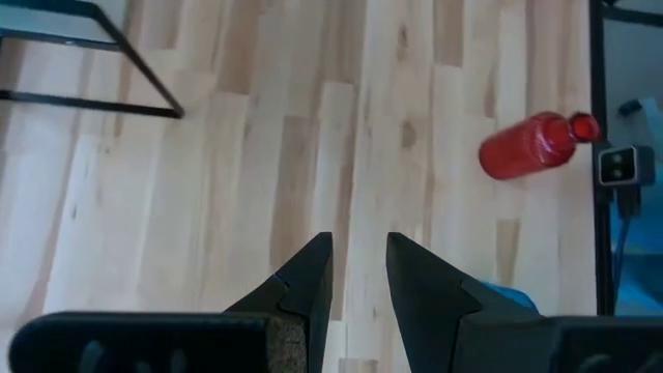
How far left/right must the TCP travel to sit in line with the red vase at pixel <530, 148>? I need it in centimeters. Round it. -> right 18
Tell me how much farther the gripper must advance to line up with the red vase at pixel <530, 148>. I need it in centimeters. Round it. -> 23
